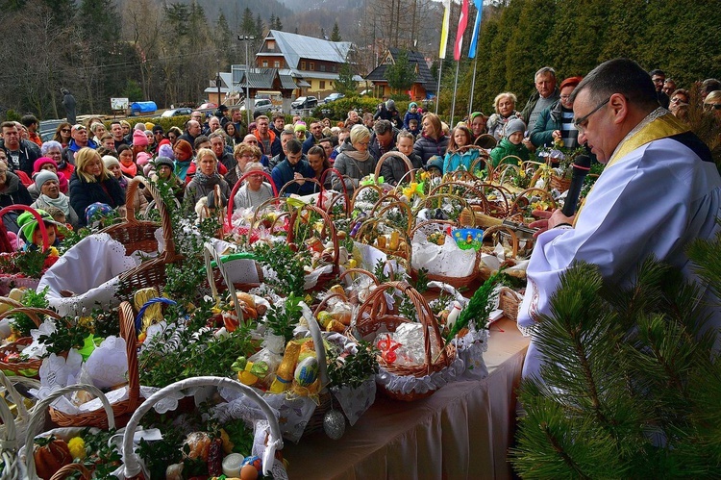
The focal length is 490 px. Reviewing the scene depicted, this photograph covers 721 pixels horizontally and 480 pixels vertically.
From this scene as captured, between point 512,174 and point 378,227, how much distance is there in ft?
8.11

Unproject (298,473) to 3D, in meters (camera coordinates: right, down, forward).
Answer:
(-0.20, 0.75, 1.56)

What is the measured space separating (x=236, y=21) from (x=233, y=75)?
2854 centimetres

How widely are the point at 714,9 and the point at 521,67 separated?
14.5 feet

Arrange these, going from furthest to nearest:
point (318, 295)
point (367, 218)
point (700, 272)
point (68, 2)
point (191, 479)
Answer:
point (68, 2) > point (367, 218) > point (318, 295) > point (191, 479) > point (700, 272)

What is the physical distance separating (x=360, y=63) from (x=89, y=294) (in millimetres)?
42548

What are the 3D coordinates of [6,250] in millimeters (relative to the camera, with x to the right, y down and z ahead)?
(-2306, 69, 3176)

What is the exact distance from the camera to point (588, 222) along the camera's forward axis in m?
1.79

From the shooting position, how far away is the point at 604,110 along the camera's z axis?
194 centimetres

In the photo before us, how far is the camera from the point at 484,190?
452 cm

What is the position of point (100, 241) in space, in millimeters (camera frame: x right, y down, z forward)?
(-1405, 10, 2637)

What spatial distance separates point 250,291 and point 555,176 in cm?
341

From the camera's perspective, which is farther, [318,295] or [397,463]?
[318,295]

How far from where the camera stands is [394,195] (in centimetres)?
348

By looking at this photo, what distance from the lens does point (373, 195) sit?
417 centimetres

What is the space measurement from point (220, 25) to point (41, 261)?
55426 millimetres

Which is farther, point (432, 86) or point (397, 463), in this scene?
point (432, 86)

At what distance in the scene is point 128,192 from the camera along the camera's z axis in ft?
8.90

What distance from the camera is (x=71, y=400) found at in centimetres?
163

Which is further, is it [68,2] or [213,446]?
[68,2]

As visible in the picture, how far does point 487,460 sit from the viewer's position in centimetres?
225

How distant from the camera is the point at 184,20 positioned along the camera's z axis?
41719 mm

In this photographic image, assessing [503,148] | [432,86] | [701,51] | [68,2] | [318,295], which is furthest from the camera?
[432,86]
